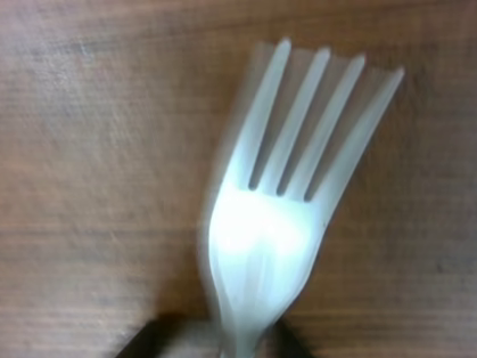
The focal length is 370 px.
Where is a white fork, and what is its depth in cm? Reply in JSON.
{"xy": [260, 239], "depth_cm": 9.1}
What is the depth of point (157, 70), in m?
0.087
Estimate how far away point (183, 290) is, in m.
0.102
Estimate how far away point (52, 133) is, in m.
0.092
